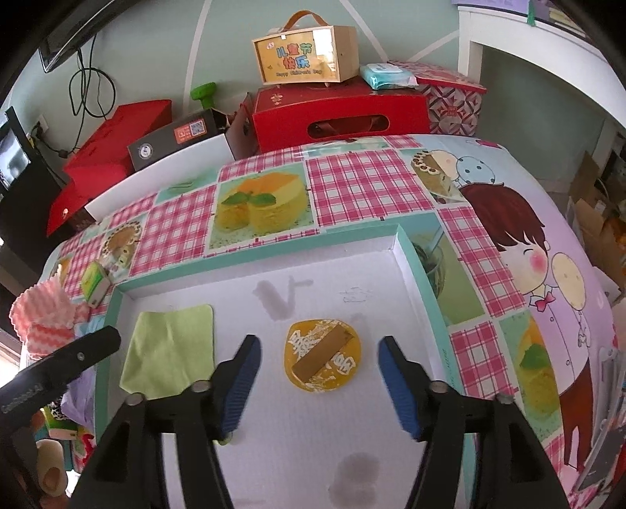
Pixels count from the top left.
Operator: Which sits in front relative to the camera, the spot at pixel (x=387, y=110) or the spot at pixel (x=380, y=297)?
A: the spot at pixel (x=380, y=297) B: the spot at pixel (x=387, y=110)
Robot: A
Operator: How far is the spot at pixel (x=387, y=110) away from the spot at pixel (x=301, y=337)?
A: 52.2 inches B: 35.3 inches C: 16.2 inches D: 23.9 inches
Robot: C
Operator: I'd like to know how much farther the spot at pixel (x=330, y=98) is than the spot at pixel (x=279, y=336) from where the camera is.
A: 6.3 inches B: 1.3 inches C: 2.9 inches D: 13.8 inches
Robot: A
Operator: Distance from camera to the spot at pixel (x=407, y=97): does it exceed 30 inches?
A: Yes B: No
Robot: B
